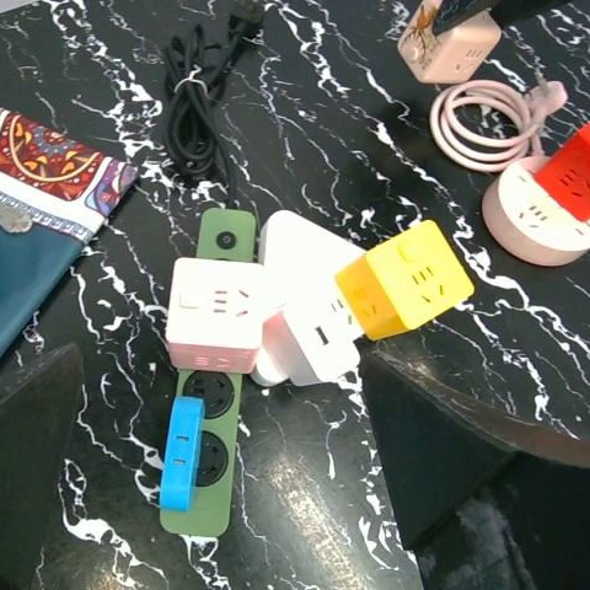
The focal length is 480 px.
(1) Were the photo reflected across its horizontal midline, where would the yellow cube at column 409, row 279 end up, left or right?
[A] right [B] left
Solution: [A]
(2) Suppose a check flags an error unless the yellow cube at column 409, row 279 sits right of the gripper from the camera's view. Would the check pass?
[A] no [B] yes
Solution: [B]
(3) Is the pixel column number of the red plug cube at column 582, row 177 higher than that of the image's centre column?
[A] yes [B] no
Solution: [A]
